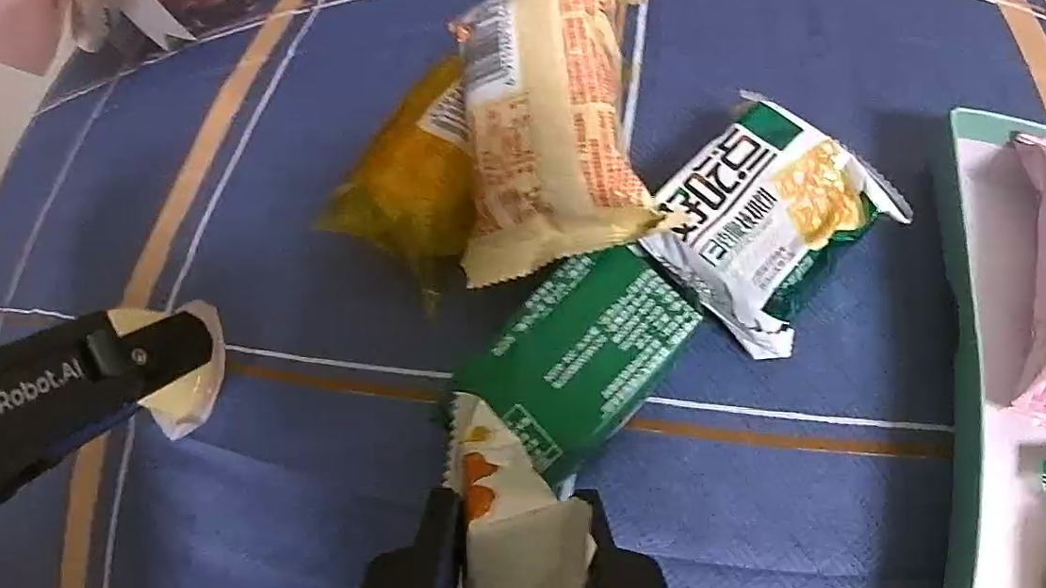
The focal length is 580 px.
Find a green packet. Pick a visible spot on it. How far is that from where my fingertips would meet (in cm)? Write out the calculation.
Where the fingertips would meet: at (510, 511), depth ≈ 12.9 cm
Green packet: at (598, 332), depth ≈ 15.2 cm
Forward = object depth - fingertip depth = 15.2 - 12.9 = 2.3 cm
Right of the fingertips ≈ 2.3 cm
Down from the fingertips ≈ -4.2 cm
Straight-line distance = sqrt(forward^2 + right^2 + down^2) = sqrt(2.3^2 + 2.3^2 + (-4.2)^2) = 5.3 cm
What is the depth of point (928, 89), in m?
0.172
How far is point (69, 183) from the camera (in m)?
0.342
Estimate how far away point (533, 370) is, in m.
0.156
